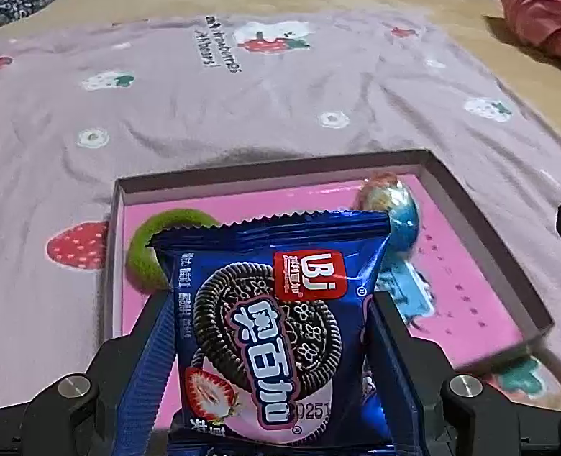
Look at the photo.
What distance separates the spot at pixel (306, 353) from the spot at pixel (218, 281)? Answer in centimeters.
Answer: About 3.1 cm apart.
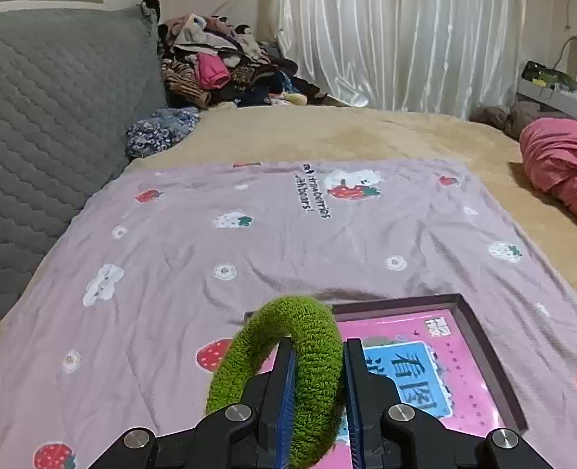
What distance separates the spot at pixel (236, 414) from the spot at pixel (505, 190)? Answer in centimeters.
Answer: About 94.9 cm apart.
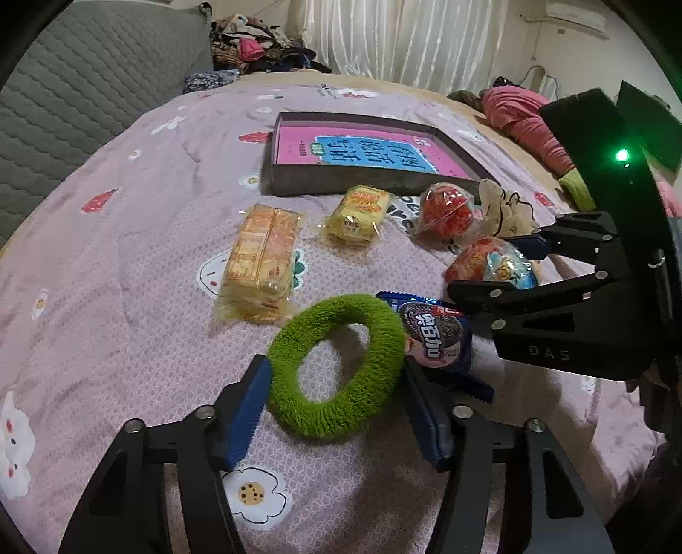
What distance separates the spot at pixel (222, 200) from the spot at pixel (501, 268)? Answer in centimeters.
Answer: About 25.0 cm apart.
